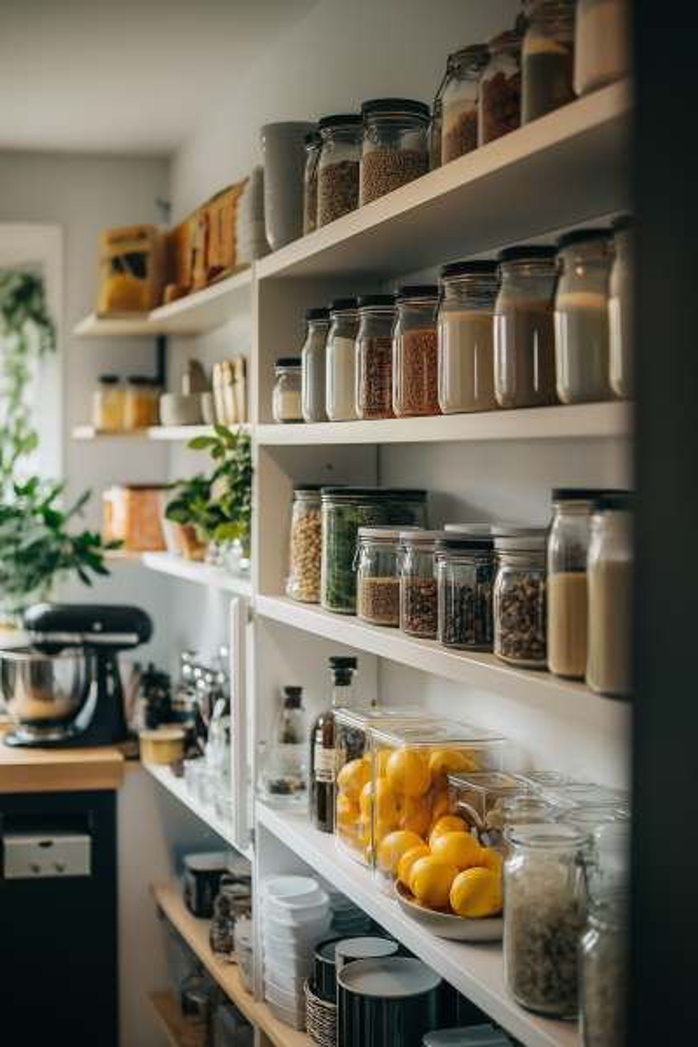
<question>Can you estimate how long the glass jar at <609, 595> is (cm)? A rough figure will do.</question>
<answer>20 centimeters.</answer>
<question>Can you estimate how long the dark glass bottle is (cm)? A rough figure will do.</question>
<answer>27 centimeters.</answer>
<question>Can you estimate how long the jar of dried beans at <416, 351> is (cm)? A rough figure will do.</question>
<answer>17 centimeters.</answer>
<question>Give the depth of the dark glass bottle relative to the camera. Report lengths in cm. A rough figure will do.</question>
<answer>239 centimeters.</answer>
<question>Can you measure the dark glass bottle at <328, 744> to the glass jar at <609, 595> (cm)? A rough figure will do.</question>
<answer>90 centimeters.</answer>
